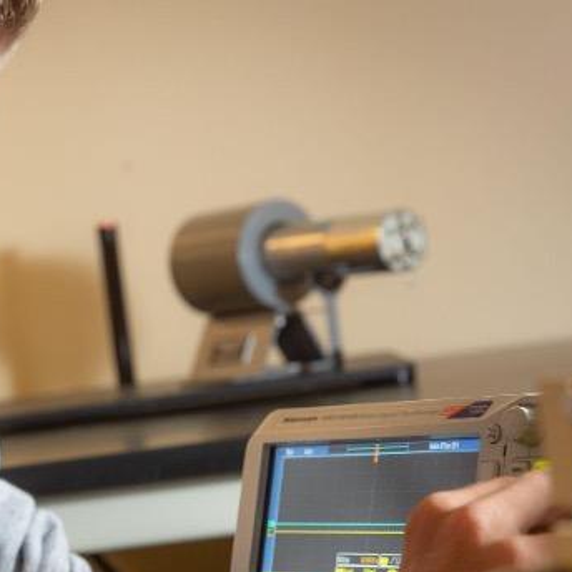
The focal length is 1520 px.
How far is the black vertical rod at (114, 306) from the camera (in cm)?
247.1
